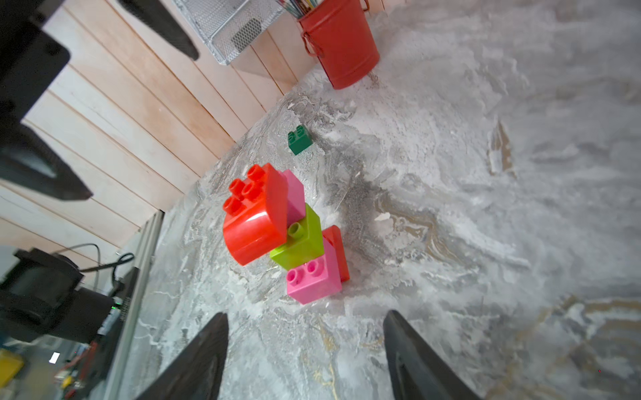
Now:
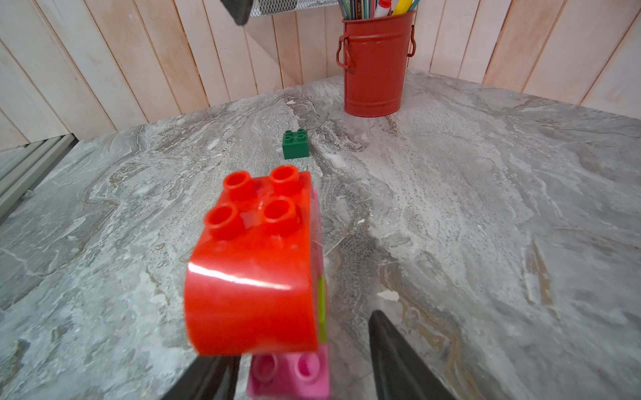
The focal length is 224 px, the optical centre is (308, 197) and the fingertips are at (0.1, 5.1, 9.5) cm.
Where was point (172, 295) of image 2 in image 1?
[248, 276]
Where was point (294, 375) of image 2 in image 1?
[306, 273]
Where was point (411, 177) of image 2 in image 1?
[393, 119]
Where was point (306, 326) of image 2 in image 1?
[274, 232]
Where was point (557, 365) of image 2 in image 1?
[510, 210]
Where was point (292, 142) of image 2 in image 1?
[294, 140]
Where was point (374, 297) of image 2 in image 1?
[372, 222]
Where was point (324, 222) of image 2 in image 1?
[331, 188]
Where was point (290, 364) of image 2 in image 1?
[304, 270]
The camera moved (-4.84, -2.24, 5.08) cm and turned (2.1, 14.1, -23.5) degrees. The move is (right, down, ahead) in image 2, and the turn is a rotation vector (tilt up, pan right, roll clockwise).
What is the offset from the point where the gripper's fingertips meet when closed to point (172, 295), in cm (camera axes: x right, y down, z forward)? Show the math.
Match in image 1: (248, 276)
Lens distortion: small
With the camera's turn undone = (248, 276) rotated by (-2.1, -14.1, 23.5) degrees = (150, 249)
Shift in y = 249 - 295 = -46 px
Pixels from centre = 249 - 197 = 52 px
Depth = (focal length * move down - pixels from centre * move ahead) / shift = (224 * (-2.24) - 52 * 5.08) / (-46) = (-501.76 - 264.16) / (-46) = -765.92 / (-46) = 16.7 cm
Right of the camera ~ -10.1 cm
Down from the camera ~ 6.8 cm
Offset = (right, down, depth) - fingertips = (-10.1, 6.8, 16.7) - (0.1, 5.1, 9.5) = (-10.2, 1.7, 7.2) cm
Would the fingertips close on that exact spot? no
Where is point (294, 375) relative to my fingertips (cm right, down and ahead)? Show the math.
Match in image 1: (306, 273)
Lens distortion: small
With the camera's turn undone = (306, 273) rotated by (-2.1, -14.1, 23.5) degrees = (216, 267)
Shift in y = 267 - 375 = -108 px
Pixels from centre = 267 - 197 = 70 px
Depth = (focal length * move down - pixels from centre * move ahead) / shift = (224 * (-2.24) - 70 * 5.08) / (-108) = (-501.76 - 355.6) / (-108) = -857.36 / (-108) = 7.9 cm
Right of the camera ~ -0.5 cm
Down from the camera ~ 5.9 cm
Offset = (right, down, depth) - fingertips = (-0.5, 5.9, 7.9) - (0.1, 5.1, 9.5) = (-0.6, 0.8, -1.6) cm
Would the fingertips close on that exact spot? yes
